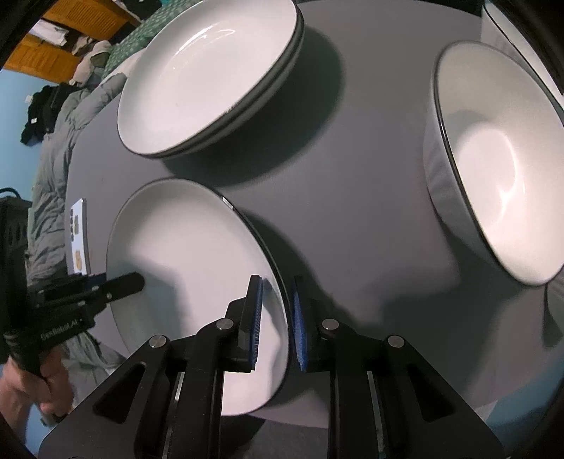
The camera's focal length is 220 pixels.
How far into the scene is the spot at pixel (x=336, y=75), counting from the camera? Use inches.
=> 4.9 in.
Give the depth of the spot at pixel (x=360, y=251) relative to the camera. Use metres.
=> 0.122 m.
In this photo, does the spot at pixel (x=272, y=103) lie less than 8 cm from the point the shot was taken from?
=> No.
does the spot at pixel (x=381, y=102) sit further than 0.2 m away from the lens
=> No.
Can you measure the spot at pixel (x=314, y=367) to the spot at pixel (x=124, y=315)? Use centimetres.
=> 16.5 cm.
